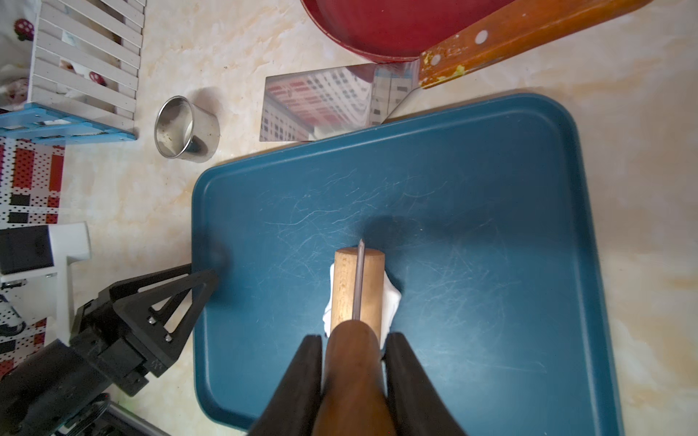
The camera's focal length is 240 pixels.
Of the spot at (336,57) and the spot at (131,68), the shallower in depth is the spot at (336,57).
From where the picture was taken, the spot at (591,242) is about 16.6 cm away.
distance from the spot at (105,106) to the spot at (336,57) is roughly 36.8 cm
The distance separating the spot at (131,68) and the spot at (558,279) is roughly 59.3 cm.
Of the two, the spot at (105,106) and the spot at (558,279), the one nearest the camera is the spot at (558,279).
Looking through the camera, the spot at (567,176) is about 17.4 cm away.
